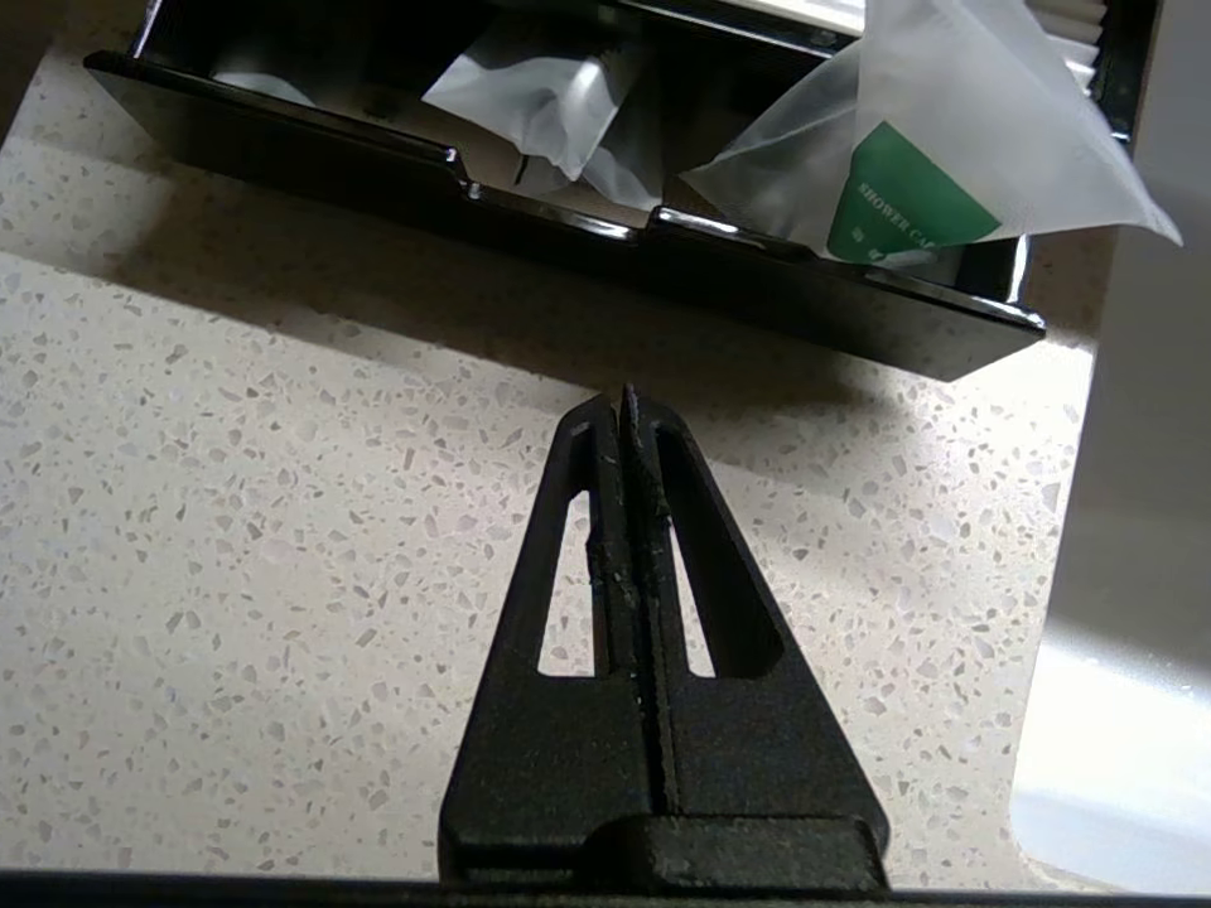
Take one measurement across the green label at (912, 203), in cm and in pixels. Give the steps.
True span ≈ 2.2 cm
Opposite edges: (861, 263), (942, 170)
Span in pixels = √((942 - 861)² + (263 - 170)²) = 123 px
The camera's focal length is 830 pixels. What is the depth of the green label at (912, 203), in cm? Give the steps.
Distance from the camera = focal length · true span / span in pixels = 830 · 2.2 / 123 = 14.8 cm
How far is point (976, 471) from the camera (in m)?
0.226
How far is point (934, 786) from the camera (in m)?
0.212
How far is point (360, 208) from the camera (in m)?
0.220
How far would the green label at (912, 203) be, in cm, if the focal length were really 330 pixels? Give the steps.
Distance from the camera = focal length · true span / span in pixels = 330 · 2.2 / 123 = 5.9 cm
